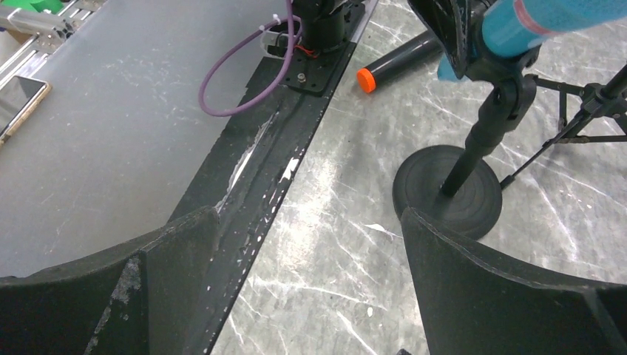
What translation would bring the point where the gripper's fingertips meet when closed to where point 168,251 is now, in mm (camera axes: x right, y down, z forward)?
(-44, 6, -44)

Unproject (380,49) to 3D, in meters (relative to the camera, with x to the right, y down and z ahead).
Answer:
(0.093, -0.193, 0.486)

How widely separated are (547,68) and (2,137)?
78.2 cm

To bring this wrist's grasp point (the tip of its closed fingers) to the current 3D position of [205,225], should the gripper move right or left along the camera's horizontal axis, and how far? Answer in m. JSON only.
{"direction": "left", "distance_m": 0.043}

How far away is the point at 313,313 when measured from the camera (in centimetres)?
32.3

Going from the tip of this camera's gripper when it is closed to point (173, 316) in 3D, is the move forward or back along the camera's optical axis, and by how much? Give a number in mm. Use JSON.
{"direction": "back", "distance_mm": 40}

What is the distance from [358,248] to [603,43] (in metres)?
0.456

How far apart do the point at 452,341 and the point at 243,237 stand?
30.1 centimetres

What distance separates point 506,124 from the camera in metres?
0.230

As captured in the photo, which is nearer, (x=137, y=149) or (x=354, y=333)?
(x=354, y=333)

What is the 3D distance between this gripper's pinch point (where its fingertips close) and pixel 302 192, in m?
0.238

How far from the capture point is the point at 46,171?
0.436m

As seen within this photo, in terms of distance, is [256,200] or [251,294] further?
[256,200]

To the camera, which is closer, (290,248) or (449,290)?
(449,290)

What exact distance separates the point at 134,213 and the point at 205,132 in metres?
0.137

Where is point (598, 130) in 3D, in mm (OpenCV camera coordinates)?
(339, -55, 385)

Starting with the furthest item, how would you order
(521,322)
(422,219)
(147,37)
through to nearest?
(147,37), (422,219), (521,322)

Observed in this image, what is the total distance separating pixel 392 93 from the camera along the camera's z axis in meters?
0.443

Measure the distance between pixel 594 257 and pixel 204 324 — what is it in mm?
402

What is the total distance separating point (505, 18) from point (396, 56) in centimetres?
26.6

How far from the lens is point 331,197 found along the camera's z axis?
380mm

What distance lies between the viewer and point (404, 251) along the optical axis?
343 mm

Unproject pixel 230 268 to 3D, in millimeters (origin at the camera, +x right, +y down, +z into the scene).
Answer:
(-98, 102, 352)

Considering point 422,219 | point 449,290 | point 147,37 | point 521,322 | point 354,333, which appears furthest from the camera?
point 147,37

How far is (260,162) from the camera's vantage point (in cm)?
41.0

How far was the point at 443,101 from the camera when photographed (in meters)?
0.428

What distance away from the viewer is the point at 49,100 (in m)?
0.502
